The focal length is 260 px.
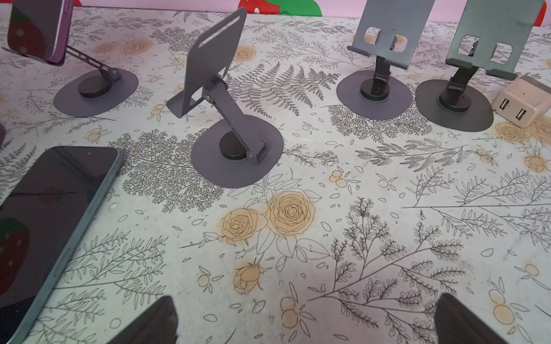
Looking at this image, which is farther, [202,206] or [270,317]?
[202,206]

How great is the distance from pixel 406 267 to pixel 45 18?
0.361 m

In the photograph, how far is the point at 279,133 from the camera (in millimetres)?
269

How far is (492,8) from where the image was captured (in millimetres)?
208

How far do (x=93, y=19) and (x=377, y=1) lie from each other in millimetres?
438

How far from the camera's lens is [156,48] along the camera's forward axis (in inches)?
14.92

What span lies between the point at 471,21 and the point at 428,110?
8.6 cm

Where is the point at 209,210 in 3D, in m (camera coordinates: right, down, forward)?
(-0.052, 0.029, 0.225)

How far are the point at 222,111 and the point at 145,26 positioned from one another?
300mm

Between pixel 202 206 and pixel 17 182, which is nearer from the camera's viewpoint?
pixel 202 206

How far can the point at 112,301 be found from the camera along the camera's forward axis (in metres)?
0.192

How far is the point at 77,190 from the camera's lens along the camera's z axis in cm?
23.4

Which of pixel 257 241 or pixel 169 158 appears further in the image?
pixel 169 158

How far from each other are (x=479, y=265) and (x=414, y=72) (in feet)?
0.754

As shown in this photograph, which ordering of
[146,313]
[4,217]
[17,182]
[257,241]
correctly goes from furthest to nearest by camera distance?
[17,182], [4,217], [257,241], [146,313]

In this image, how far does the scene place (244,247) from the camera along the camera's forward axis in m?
0.204

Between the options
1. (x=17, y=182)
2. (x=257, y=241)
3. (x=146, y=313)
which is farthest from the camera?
(x=17, y=182)

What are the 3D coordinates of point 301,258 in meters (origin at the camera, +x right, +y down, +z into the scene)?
(0.020, 0.059, 0.195)

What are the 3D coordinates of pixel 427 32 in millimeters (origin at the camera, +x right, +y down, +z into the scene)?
(231, -199, 370)

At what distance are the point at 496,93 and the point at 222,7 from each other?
0.442 metres

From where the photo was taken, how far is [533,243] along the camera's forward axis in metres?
0.183

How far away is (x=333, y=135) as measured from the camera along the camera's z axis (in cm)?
26.2

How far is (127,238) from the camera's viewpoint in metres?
0.218
